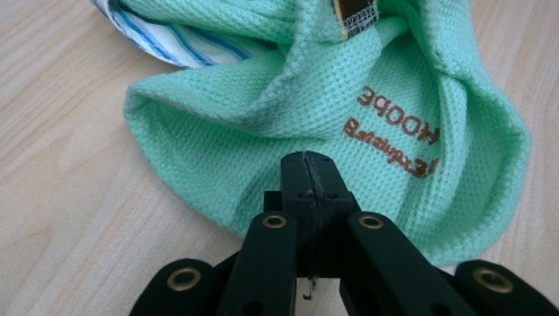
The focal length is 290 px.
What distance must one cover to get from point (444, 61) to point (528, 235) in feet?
0.261

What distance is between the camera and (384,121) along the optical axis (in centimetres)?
10.4

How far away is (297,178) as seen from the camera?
0.085m

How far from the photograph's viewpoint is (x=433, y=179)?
0.311 feet

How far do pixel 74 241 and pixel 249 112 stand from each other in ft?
0.271

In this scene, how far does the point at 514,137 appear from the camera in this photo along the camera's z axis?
0.099m

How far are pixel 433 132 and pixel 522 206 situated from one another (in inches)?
2.25

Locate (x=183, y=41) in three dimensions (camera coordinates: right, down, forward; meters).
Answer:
(-0.037, -0.045, 0.109)

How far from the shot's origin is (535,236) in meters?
0.114

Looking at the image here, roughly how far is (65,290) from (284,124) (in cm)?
9.6

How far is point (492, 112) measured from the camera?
0.323 feet

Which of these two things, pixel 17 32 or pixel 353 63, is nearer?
pixel 353 63

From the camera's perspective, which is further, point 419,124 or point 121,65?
point 121,65

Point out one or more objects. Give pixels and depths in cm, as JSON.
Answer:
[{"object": "blue-and-white striped collar", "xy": [178, 45], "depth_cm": 10.8}, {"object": "mint-green knitted garment", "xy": [264, 111], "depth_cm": 8.8}]

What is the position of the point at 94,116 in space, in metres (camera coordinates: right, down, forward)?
(-0.079, -0.018, 0.121)

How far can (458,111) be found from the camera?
0.320 ft

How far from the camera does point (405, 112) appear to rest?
0.105 metres
